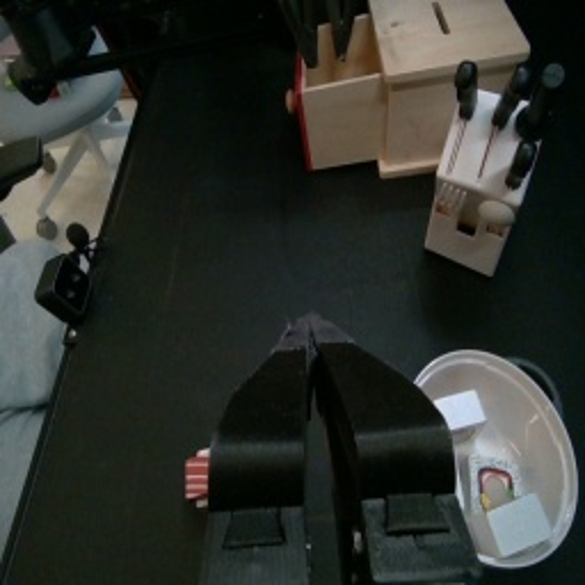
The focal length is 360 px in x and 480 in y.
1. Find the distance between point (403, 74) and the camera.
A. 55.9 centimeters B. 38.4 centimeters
B.
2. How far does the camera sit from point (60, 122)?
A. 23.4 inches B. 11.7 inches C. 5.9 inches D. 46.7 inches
D.
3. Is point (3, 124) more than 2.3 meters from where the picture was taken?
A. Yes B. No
B.
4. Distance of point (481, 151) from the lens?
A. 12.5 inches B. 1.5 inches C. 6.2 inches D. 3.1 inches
A.
